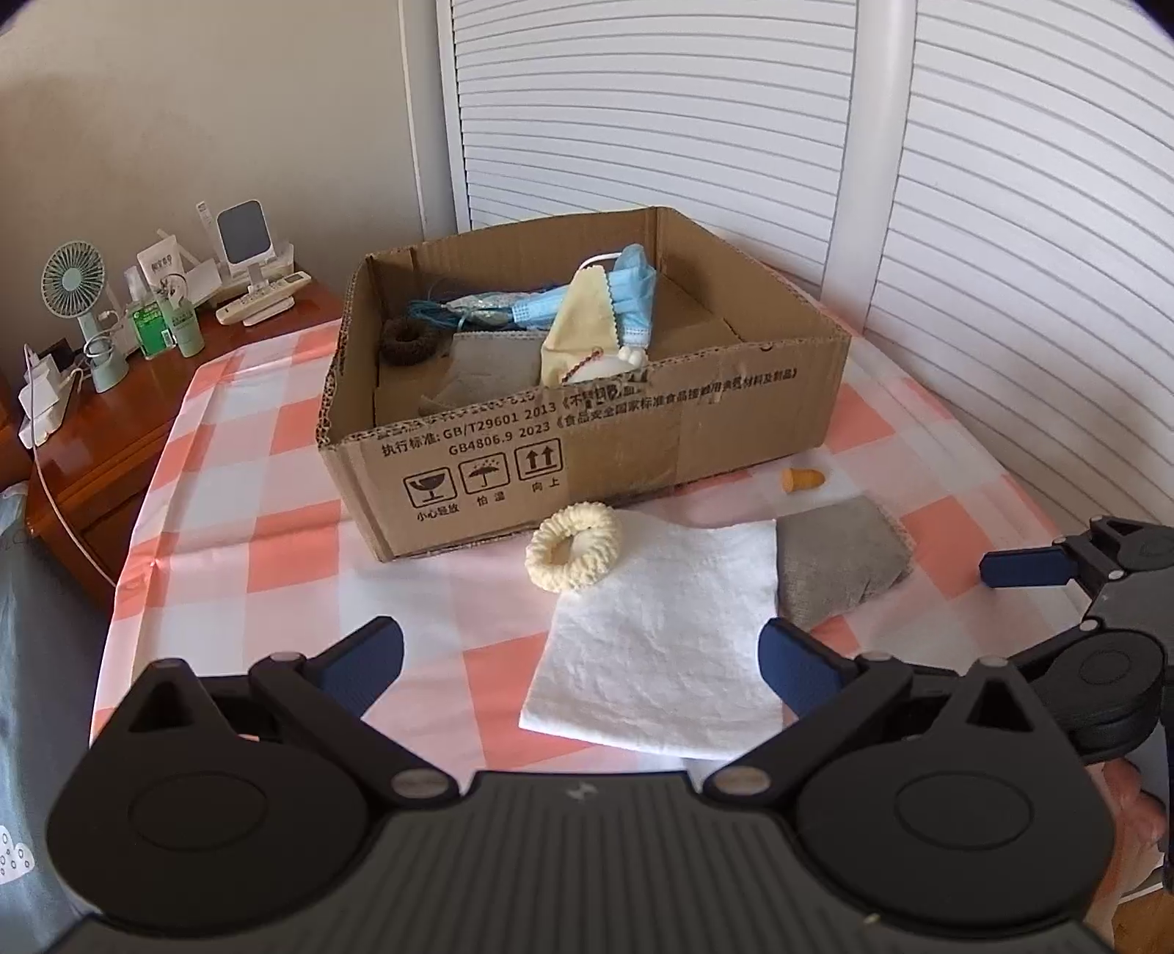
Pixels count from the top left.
**Question:** Would the cream scrunchie at (585,568) make it through a 10 cm-wide passage?
**Answer:** Yep.

**Question:** Do you think the cream scrunchie at (585,568) or the wooden nightstand at (119,432) is closer to the camera?
**Answer:** cream scrunchie

